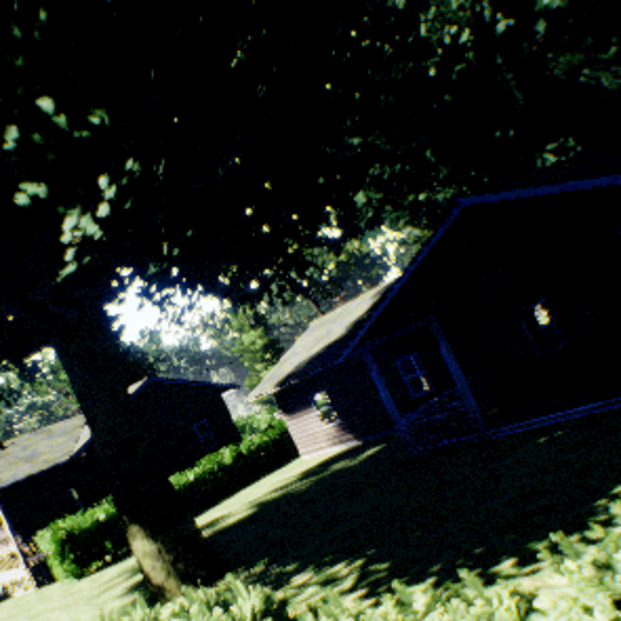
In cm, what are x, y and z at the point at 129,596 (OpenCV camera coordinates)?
(-493, 786, 1699)

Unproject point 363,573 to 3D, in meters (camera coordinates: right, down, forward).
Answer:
(0.88, 4.64, 11.58)

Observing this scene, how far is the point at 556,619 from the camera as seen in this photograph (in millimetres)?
5516

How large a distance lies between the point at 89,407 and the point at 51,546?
10975mm

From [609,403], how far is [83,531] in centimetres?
1804

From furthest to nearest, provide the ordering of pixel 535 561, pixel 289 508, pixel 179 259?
pixel 289 508, pixel 179 259, pixel 535 561

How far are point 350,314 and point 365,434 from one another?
19.3 feet

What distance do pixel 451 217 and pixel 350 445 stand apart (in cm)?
1401

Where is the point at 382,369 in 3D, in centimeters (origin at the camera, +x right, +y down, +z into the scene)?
(255, 246, 2690)

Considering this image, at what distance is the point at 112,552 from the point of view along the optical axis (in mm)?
24655

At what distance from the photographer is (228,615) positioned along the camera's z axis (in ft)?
25.8

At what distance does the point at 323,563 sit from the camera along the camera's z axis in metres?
13.1

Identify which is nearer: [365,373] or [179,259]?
[179,259]

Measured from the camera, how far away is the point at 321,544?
48.2 feet

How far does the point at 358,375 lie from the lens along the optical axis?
27.7 metres

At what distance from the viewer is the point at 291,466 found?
100ft

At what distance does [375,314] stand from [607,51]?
18607 mm

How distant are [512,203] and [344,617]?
39.4 ft

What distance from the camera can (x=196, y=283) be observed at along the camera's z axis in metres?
11.9

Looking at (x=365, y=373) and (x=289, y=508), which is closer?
(x=289, y=508)

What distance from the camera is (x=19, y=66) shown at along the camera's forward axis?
10.6 meters

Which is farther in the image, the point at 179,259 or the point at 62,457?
the point at 62,457

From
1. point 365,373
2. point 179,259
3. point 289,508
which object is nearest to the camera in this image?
point 179,259
